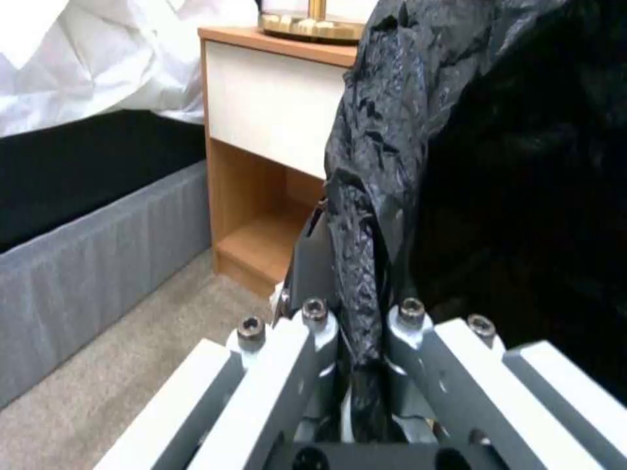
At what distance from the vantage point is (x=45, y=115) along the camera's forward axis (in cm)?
45.4

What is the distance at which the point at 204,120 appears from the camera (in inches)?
27.29

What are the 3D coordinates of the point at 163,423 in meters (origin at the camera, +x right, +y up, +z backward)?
(-0.031, -0.030, -0.066)

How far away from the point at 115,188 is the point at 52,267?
5.95 inches

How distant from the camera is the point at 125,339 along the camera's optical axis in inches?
25.22

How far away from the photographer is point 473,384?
0.235 ft

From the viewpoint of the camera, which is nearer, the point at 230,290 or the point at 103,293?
the point at 103,293

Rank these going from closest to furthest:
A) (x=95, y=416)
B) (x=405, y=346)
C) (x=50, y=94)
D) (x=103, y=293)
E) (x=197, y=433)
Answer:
(x=197, y=433) < (x=405, y=346) < (x=50, y=94) < (x=95, y=416) < (x=103, y=293)

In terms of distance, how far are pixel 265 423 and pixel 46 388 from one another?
688 millimetres

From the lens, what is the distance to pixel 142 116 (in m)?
0.653

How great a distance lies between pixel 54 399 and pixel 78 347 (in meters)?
0.084

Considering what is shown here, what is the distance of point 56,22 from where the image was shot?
1.464 ft

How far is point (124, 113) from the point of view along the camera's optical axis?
0.615m

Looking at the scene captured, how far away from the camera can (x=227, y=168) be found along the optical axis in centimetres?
76.6

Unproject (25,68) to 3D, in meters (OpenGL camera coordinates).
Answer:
(-0.382, 0.166, -0.423)

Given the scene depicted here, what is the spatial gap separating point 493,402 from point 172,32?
2.464 ft

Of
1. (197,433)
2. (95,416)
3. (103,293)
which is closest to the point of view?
(197,433)

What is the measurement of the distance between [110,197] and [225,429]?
680 mm

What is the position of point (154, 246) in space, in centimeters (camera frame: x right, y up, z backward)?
(-35.8, -2.0, -72.5)

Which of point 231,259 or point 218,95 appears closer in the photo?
point 218,95

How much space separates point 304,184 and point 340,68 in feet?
1.566

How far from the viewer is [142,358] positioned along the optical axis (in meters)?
0.609

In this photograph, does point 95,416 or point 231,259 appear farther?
point 231,259
